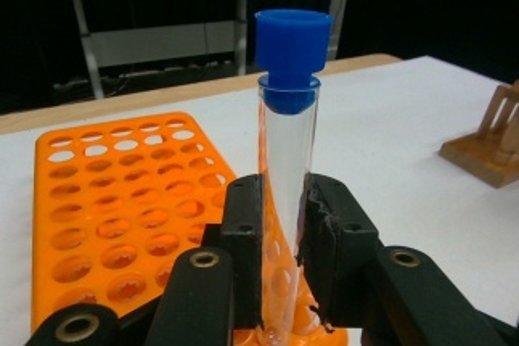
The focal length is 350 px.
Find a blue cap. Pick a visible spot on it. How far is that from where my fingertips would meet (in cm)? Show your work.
Where the fingertips would meet: pixel (280, 217), depth ~ 11.4 cm
Blue cap: pixel (291, 42), depth ~ 6.2 cm
Forward = object depth - fingertip depth = 6.2 - 11.4 = -5.2 cm
Right of the fingertips ~ -0.2 cm
Down from the fingertips ~ -3.4 cm
Total distance = sqrt(forward**2 + right**2 + down**2) = sqrt((-5.2)**2 + (-0.2)**2 + (-3.4)**2) = 6.2 cm
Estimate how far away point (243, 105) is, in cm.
44.6
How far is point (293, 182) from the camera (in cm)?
7.9
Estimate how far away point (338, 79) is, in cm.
53.4
